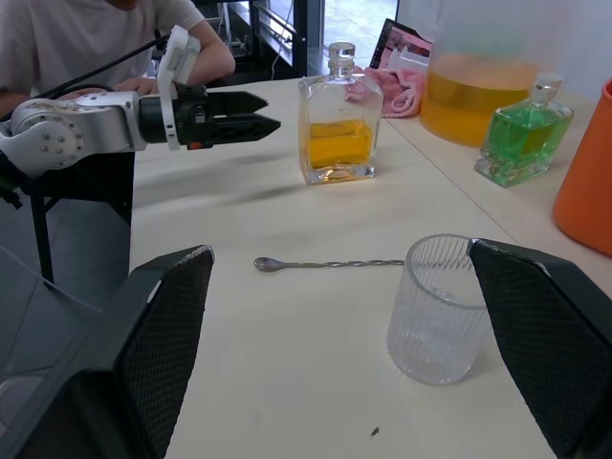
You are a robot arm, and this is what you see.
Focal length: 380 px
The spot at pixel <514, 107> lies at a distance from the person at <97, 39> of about 88.7 cm.
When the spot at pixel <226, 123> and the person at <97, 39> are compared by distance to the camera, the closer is the spot at pixel <226, 123>.
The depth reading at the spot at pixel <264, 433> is 25.3 cm.
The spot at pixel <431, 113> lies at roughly 58.0 cm from the camera.
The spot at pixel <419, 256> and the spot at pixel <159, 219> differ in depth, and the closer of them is the spot at pixel <419, 256>.
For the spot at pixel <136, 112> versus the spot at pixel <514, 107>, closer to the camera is the spot at pixel <136, 112>.
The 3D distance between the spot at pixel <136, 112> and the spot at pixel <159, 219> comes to 11.5 cm.
